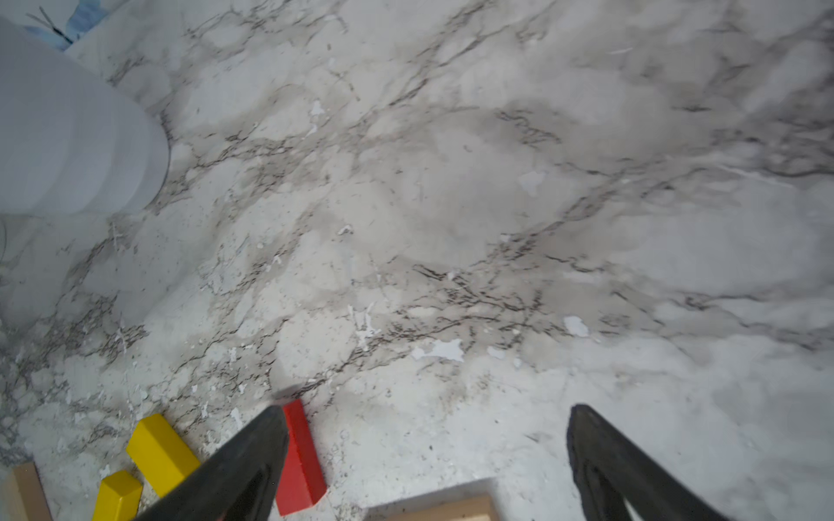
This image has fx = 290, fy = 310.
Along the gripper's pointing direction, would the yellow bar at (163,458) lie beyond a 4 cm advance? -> yep
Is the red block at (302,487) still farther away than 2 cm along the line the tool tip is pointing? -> yep
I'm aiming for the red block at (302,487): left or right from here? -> For the red block at (302,487), it's left.
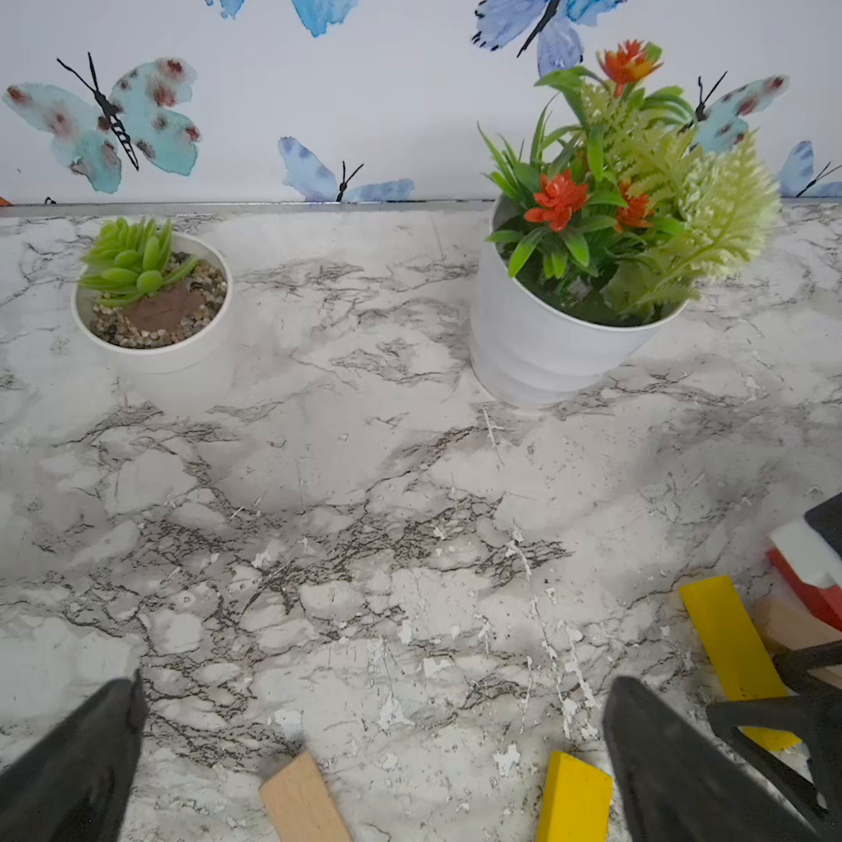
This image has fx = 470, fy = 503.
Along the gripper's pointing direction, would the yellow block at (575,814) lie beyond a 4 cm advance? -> yep
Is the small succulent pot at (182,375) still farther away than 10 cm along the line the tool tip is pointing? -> yep
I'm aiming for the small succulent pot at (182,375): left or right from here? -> For the small succulent pot at (182,375), it's left.
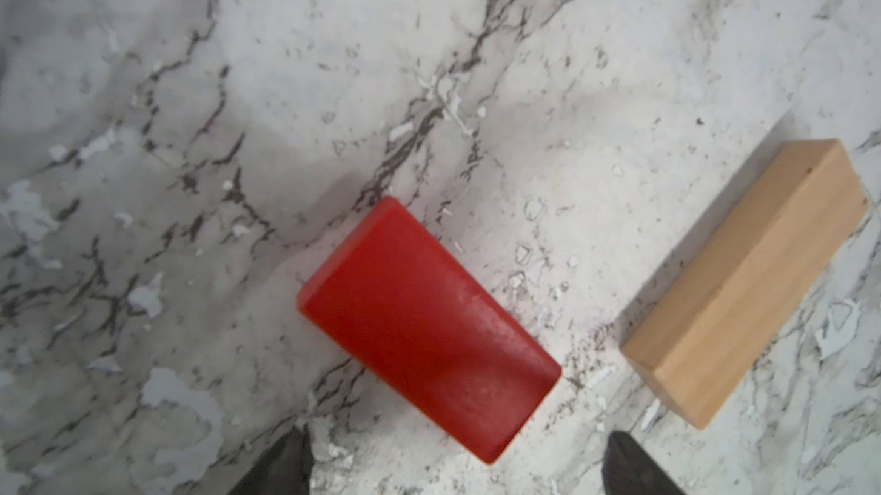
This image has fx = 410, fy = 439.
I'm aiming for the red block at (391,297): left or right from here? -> For the red block at (391,297), it's left.
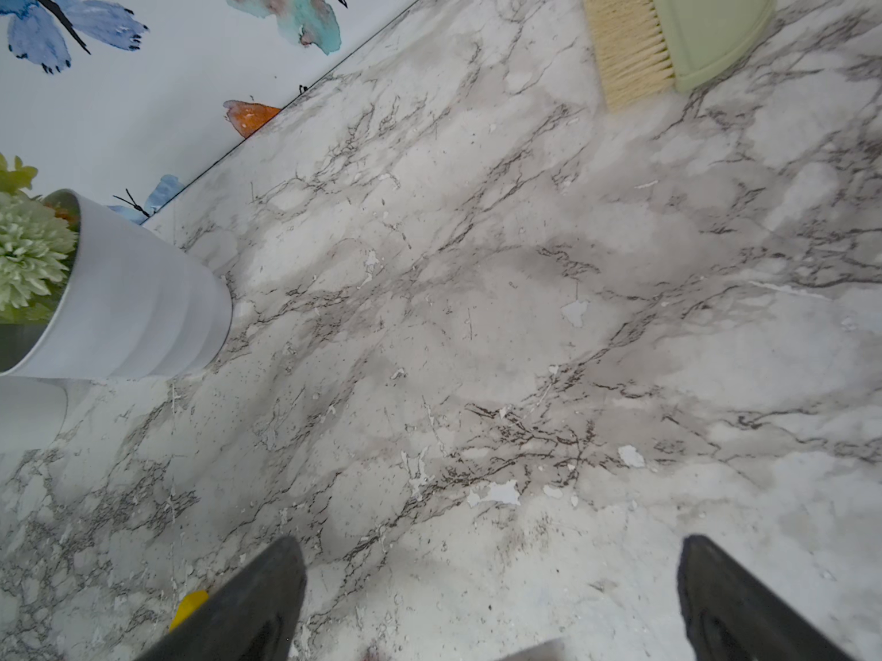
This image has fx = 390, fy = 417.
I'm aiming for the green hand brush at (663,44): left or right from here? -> For the green hand brush at (663,44), it's right.
